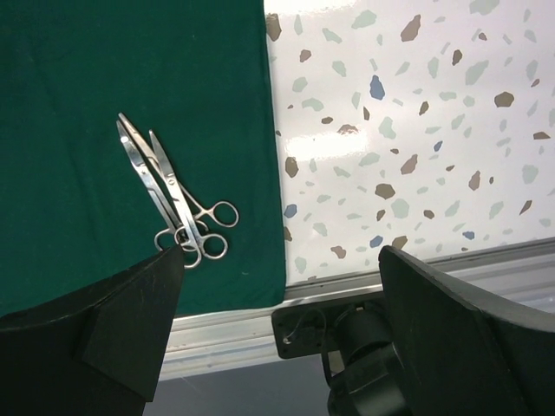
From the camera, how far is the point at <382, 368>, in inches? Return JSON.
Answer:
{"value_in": 11.0}
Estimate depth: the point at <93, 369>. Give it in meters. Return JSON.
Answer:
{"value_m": 0.079}
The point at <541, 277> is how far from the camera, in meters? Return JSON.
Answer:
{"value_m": 0.399}
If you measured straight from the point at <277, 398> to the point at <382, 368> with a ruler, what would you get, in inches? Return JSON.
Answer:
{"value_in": 8.6}
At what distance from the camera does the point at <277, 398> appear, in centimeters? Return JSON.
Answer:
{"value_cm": 44.3}
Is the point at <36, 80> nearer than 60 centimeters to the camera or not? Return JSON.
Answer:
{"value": true}
